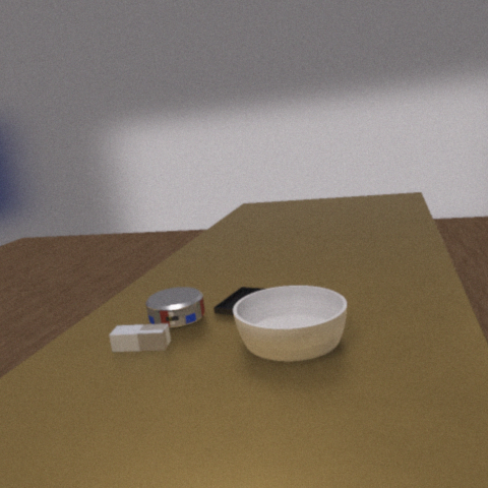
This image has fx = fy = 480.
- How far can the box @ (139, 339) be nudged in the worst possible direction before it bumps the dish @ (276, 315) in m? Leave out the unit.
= 0.092
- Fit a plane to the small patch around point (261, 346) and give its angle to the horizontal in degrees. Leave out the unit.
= 74
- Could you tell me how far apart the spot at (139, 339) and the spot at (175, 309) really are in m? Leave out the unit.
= 0.073
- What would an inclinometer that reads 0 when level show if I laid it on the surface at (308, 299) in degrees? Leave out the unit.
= 79
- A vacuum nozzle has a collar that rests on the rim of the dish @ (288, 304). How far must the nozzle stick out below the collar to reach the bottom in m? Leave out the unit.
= 0.039
